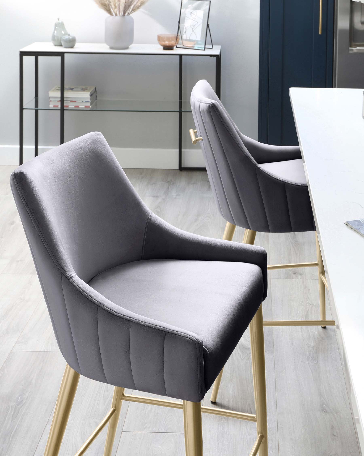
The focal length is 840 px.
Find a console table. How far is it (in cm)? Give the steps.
Location: (110, 104)
Endpoints: (20, 87), (219, 83)
Apparent span = sqrt((219 - 20)**2 + (87 - 83)**2) = 199 px
Actual span ~ 107.4 cm
Distance = focal length * actual span / apparent span = 840 * 107.4 / 199 = 453.3 cm
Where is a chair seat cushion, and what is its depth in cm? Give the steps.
Location: (190, 299)
Endpoints: (96, 276), (252, 317)
Apparent span = sqrt((252 - 96)**2 + (317 - 276)**2) = 161 px
Actual span ~ 43.0 cm
Distance = focal length * actual span / apparent span = 840 * 43.0 / 161 = 224.3 cm
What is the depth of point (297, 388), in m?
2.691
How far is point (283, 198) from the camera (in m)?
2.618
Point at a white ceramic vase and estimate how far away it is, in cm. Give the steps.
Location: (119, 32)
Endpoints: (118, 48), (120, 16)
Apparent span = sqrt((120 - 118)**2 + (48 - 16)**2) = 32 px
Actual span ~ 17.2 cm
Distance = focal length * actual span / apparent span = 840 * 17.2 / 32 = 451.5 cm
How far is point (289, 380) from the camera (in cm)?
272.3
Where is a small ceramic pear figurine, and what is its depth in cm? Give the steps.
Location: (58, 33)
Endpoints: (56, 45), (58, 17)
Apparent span = sqrt((58 - 56)**2 + (45 - 17)**2) = 28 px
Actual span ~ 15.2 cm
Distance = focal length * actual span / apparent span = 840 * 15.2 / 28 = 456.0 cm
